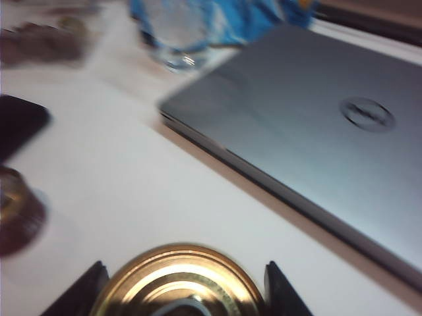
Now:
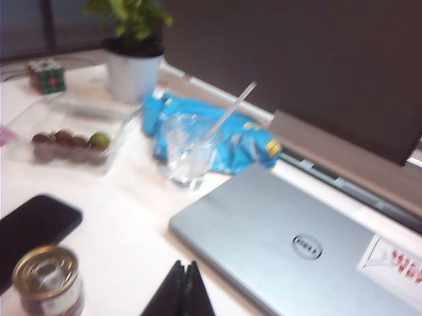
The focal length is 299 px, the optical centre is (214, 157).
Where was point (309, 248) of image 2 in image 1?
[370, 116]
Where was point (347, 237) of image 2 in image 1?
out of view
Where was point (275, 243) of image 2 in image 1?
[315, 115]
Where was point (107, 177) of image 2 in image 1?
[85, 70]
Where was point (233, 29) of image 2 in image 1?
out of view
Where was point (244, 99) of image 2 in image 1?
out of view
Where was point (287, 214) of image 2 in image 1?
[331, 78]
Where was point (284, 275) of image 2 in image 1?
[329, 154]
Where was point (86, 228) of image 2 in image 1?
[55, 129]
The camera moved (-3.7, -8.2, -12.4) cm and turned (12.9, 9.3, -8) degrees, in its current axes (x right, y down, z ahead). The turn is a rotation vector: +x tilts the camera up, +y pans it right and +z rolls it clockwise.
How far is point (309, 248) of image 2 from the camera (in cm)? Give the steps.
In image 1: (370, 116)
Lens distortion: small
Without the rotation = (370, 116) rotated by (-12.9, -9.3, 8) degrees = (312, 202)
Shift in y = 202 - 248 = -46 px
Pixels from centre = 202 - 157 = 45 px
Depth = (focal length · move down - pixels from centre · move ahead) / shift = (299 · (-8.2) - 45 · (-12.4)) / (-46) = (-2451.8 - (-558)) / (-46) = -1893.8 / (-46) = 41.2 cm
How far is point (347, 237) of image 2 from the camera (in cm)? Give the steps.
In image 1: out of view, so can't triangulate
Depth ≈ 43.5 cm
